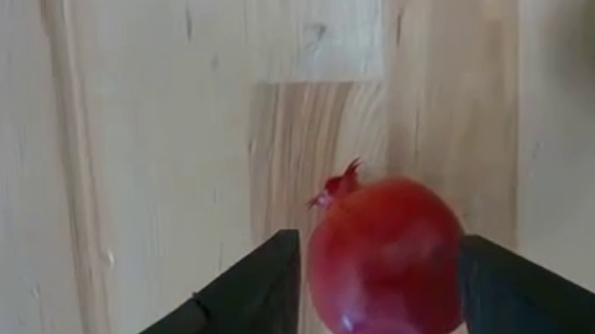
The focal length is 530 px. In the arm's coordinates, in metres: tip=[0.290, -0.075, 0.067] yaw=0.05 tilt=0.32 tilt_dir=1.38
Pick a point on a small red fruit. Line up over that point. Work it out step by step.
Small red fruit: pixel (387, 233)
Going straight down, the gripper lands at: (366, 235)
Gap right in the image ≈ 0.005 m
Gap up in the image ≈ 0.000 m
Image right, in the arm's axes = (cos(yaw), sin(yaw)) = (cos(0.05), sin(0.05)) = (0.999, 0.050)
Image up, in the arm's axes = (-sin(yaw), cos(yaw)) = (-0.050, 0.999)
Move = gap right × image right + gap up × image up = 0.005 × (0.999, 0.050) + 0.000 × (-0.050, 0.999) = (0.005, 0.000) m
Target = tip + move = (0.290, -0.075) + (0.005, 0.000) = (0.295, -0.075) m
Distance to move = √(0.005² + 0.000²) = 0.005 m
Lined up to begin with (within 0.02 m)? 0.005 < 0.02, so yes
